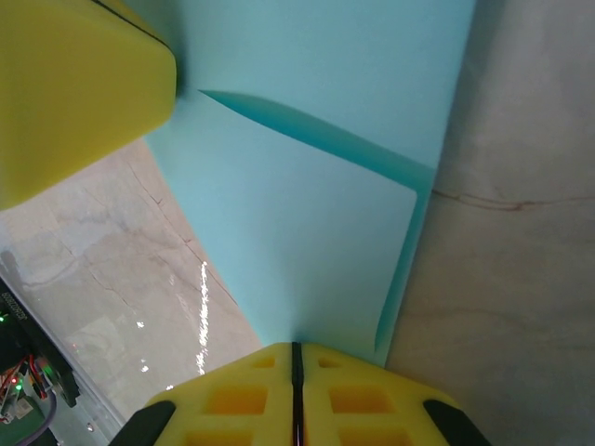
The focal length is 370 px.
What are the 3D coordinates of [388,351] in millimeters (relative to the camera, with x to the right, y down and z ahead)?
(19, 26, 74)

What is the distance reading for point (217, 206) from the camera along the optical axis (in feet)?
0.298

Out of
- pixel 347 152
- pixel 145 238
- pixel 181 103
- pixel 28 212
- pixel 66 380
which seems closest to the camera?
pixel 347 152

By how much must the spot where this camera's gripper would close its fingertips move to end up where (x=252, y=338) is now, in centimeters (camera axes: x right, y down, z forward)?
(-1.3, -0.2, 1.4)

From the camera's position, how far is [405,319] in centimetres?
6.9

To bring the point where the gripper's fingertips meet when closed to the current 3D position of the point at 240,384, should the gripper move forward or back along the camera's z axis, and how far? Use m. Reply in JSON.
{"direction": "back", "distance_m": 0.023}

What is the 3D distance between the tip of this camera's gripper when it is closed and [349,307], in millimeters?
27

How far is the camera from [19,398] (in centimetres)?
37.6

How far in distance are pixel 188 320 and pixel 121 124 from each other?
0.080m

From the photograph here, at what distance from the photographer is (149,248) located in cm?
12.7

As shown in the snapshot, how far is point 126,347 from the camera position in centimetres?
19.2

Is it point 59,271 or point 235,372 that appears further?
point 59,271

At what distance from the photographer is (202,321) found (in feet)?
0.404

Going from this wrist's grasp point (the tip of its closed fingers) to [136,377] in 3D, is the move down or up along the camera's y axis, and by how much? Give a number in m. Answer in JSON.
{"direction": "down", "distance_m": 0.051}

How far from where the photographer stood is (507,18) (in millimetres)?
42

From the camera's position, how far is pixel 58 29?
0.054 m

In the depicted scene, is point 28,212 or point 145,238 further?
point 28,212

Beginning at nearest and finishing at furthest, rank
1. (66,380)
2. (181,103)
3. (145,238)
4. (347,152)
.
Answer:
(347,152) < (181,103) < (145,238) < (66,380)

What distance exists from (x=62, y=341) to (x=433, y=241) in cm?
33.9

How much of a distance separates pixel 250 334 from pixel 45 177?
0.068 metres

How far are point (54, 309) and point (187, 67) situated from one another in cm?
27.0

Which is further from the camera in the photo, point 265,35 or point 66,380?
point 66,380

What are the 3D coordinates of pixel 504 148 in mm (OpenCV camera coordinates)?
(28, -10, 47)

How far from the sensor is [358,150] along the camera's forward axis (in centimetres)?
6.0

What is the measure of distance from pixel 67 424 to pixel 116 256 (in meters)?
0.441

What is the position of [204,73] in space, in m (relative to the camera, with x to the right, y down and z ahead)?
(-0.019, -0.031, 0.076)

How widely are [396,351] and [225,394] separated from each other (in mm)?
35
